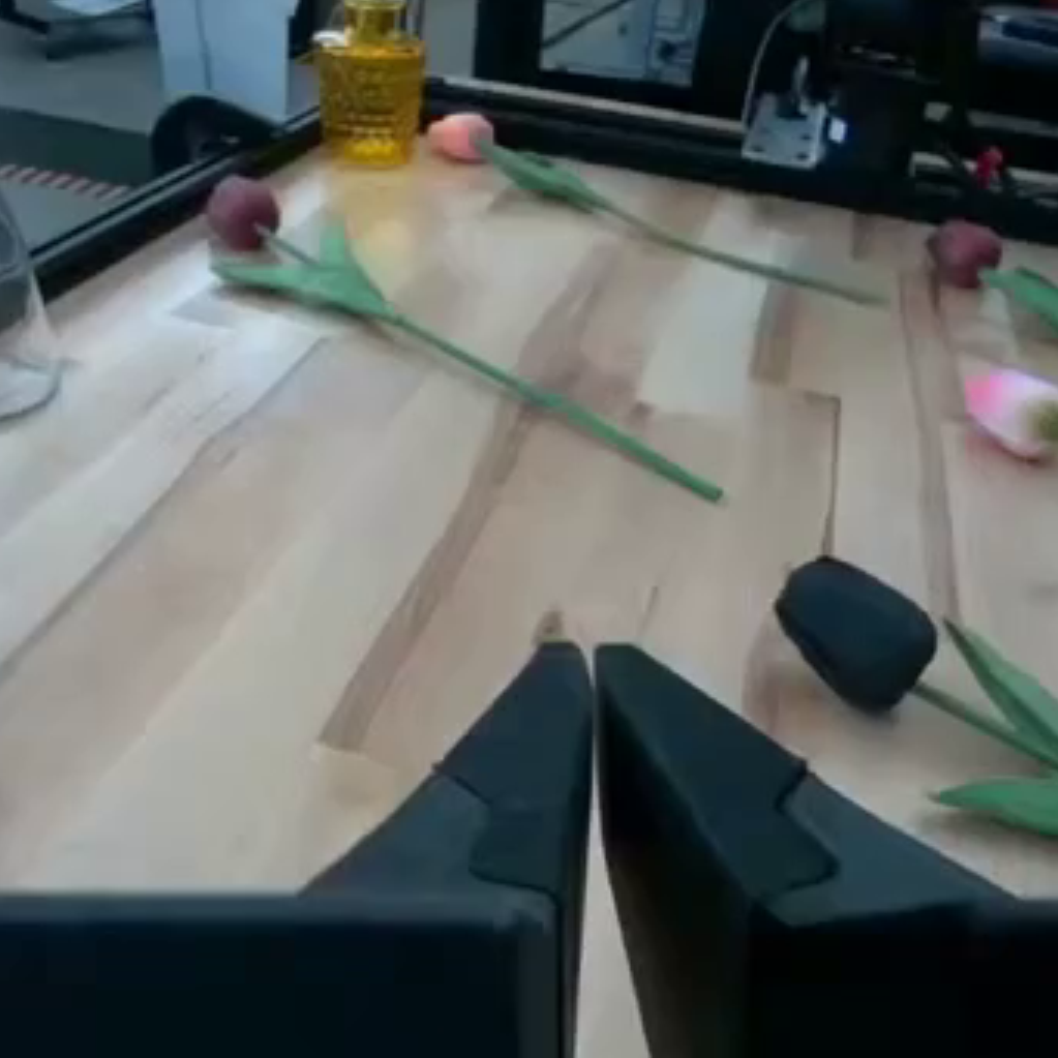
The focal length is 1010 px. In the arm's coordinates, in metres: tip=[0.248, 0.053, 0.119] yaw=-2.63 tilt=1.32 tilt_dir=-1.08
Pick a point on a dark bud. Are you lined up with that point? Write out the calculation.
Dark bud: at (854, 625)
Going straight down, the gripper lands: below the picture
Gap right in the picture: about 0.097 m
Gap up in the picture: about 0.137 m
Picture right, in the arm's axes = (cos(yaw), sin(yaw)) = (cos(-2.63), sin(-2.63)) = (-0.872, -0.490)
Picture up, in the arm's axes = (-sin(yaw), cos(yaw)) = (0.490, -0.872)
Move = gap right * picture right + gap up * picture up = 0.097 * (-0.872, -0.490) + 0.137 * (0.490, -0.872) = (-0.017, -0.167) m
Goal = tip + move = (0.248, 0.053) + (-0.017, -0.167) = (0.231, -0.114) m
Length of the move = sqrt((-0.017)^2 + (-0.167)^2) = 0.168 m
Lined up (within 0.02 m)? 0.168 >= 0.02, so no
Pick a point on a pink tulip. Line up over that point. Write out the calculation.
Pink tulip: at (1022, 407)
Going straight down, the gripper lands: below the picture
Gap right in the picture: about 0.211 m
Gap up in the picture: about 0.285 m
Picture right, in the arm's axes = (cos(yaw), sin(yaw)) = (cos(-2.63), sin(-2.63)) = (-0.872, -0.490)
Picture up, in the arm's axes = (-sin(yaw), cos(yaw)) = (0.490, -0.872)
Move = gap right * picture right + gap up * picture up = 0.211 * (-0.872, -0.490) + 0.285 * (0.490, -0.872) = (-0.044, -0.352) m
Goal = tip + move = (0.248, 0.053) + (-0.044, -0.352) = (0.204, -0.299) m
Length of the move = sqrt((-0.044)^2 + (-0.352)^2) = 0.355 m
Already lined up (within 0.02 m)? 0.355 >= 0.02, so no
